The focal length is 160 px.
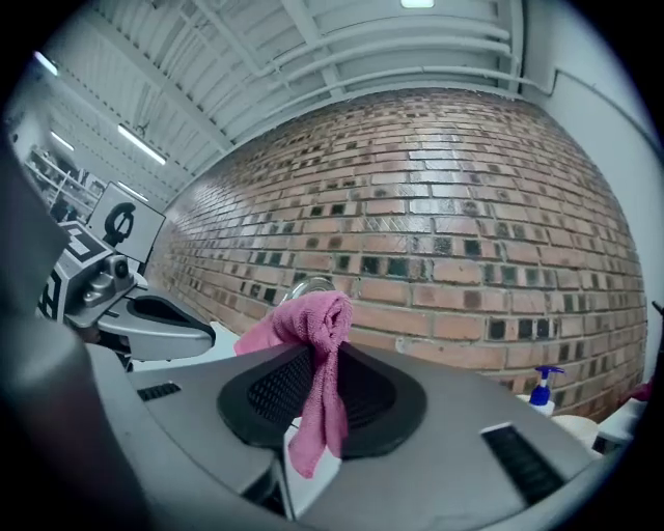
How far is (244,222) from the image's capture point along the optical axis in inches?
27.19

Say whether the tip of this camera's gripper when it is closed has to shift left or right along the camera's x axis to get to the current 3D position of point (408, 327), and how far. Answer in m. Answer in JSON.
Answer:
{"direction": "right", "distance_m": 0.184}

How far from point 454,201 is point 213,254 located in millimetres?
1030

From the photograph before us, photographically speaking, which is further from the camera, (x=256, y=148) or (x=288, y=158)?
(x=256, y=148)

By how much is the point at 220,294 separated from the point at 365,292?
1.934ft

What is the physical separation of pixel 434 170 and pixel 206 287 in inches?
41.12

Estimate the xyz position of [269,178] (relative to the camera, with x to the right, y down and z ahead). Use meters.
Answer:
(-0.308, -0.456, 0.755)

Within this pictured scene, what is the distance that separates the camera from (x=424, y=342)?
27.8 cm

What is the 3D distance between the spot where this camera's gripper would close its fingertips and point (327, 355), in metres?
0.01

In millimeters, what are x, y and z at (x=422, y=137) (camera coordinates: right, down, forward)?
(385, -507, 468)

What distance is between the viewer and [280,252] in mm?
521

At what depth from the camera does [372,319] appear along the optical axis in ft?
1.11

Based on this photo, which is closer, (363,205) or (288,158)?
(363,205)

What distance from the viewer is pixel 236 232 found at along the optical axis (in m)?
0.69

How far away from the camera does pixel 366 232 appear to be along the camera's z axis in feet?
1.38

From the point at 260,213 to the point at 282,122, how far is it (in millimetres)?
1212

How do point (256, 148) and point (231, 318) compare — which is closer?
point (231, 318)

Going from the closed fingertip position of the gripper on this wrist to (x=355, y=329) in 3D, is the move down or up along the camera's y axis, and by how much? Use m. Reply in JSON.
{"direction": "down", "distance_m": 0.100}

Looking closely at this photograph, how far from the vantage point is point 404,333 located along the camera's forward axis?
0.30 metres

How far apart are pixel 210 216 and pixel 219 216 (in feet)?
0.58

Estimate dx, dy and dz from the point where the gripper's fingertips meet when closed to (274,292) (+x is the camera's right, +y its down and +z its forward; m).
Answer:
(-0.157, 0.039, 0.367)

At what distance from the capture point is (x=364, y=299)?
362mm

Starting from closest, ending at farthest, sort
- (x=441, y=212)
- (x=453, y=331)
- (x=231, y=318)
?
1. (x=453, y=331)
2. (x=441, y=212)
3. (x=231, y=318)

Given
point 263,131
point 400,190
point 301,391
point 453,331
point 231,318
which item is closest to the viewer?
point 301,391

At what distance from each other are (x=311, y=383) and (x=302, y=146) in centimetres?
101.0

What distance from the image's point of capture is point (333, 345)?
9.4 cm

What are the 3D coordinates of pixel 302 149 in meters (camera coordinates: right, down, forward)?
(-0.133, -0.625, 0.744)
